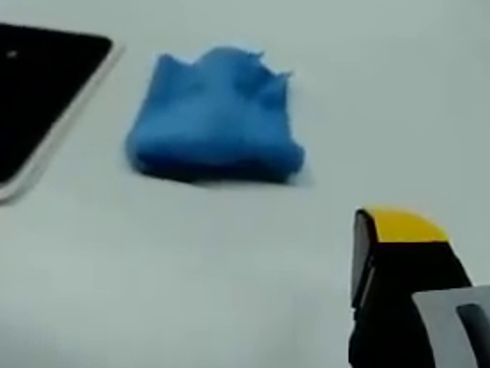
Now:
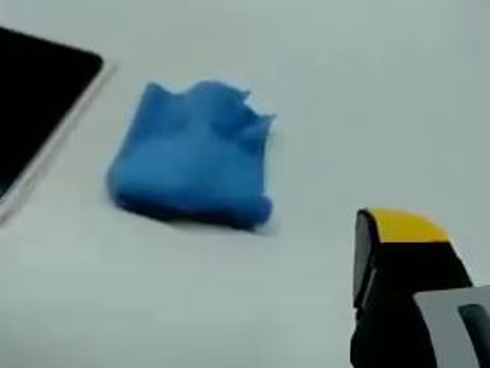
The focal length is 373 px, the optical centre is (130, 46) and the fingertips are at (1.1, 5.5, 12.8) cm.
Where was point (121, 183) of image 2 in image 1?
[141, 146]
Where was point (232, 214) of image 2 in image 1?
[262, 163]
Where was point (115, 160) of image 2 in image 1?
[133, 126]
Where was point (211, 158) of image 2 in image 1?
[232, 114]
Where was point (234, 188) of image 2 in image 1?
[261, 138]
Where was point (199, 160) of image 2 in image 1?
[220, 117]
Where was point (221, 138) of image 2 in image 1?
[239, 97]
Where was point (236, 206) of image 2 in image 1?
[265, 154]
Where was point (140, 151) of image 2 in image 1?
[158, 116]
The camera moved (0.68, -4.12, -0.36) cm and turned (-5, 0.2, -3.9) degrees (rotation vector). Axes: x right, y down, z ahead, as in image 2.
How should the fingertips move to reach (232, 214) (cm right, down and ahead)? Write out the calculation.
In image 1: (262, 163)
Lens distortion: too large to triangulate
Depth by eye ≈ 18.3 cm
Right of the camera ≈ 5.6 cm
Down from the camera ≈ 9.2 cm
From the fingertips = (right, down, depth) − fingertips = (5.6, 9.2, 18.3) − (1.1, 5.5, 12.8) = (4.5, 3.7, 5.5) cm
Would closing now pinch that exact spot? no
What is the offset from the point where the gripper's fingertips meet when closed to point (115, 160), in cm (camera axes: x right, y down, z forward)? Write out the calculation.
In image 1: (133, 126)
Lens distortion: small
Corrected for the turn = (133, 126) rotated by (5, -0.2, 3.9) degrees = (127, 92)
Parallax in y = 92 − 160 = -68 px
Pixels from centre = 92 − 46 = 46 px
Depth = (focal length × move down − pixels from centre × move ahead) ÷ parallax = (373 × (-4.12) − 46 × (-0.36)) ÷ (-68) = (-1536.76 − (-16.56)) ÷ (-68) = -1520.2 ÷ (-68) = 22.4 cm
Right of the camera ≈ -0.9 cm
Down from the camera ≈ 7.1 cm
From the fingertips = (right, down, depth) − fingertips = (-0.9, 7.1, 22.4) − (1.1, 5.5, 12.8) = (-2.0, 1.6, 9.6) cm
Would closing now pinch that exact spot? no
